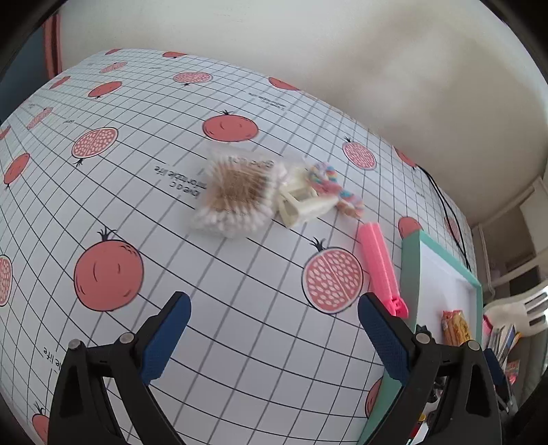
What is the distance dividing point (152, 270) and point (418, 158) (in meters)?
0.560

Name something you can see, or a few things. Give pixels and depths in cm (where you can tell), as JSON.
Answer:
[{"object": "pink sealing clip", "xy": [380, 267], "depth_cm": 18.4}, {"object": "pastel braided band", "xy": [334, 187]}]

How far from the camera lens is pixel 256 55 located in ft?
1.162

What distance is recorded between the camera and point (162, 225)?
0.163 meters

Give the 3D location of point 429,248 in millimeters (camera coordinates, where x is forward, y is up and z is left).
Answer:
(232, -17, -215)

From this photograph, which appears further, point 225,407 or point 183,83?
point 183,83

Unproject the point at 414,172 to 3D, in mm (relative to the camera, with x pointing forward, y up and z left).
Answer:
(347, 130, -291)

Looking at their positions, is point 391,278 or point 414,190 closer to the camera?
point 391,278

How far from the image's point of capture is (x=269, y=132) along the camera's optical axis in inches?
10.03

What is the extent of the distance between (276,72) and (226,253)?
0.445m

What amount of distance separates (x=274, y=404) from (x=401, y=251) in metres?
0.226

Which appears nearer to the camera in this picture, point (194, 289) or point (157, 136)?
point (194, 289)

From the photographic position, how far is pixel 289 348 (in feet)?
0.494

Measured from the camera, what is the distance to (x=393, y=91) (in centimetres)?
31.3

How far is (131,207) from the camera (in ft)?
0.525

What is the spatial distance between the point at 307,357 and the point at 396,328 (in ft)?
0.336

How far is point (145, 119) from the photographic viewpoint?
8.22 inches

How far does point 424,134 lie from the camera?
0.348 m
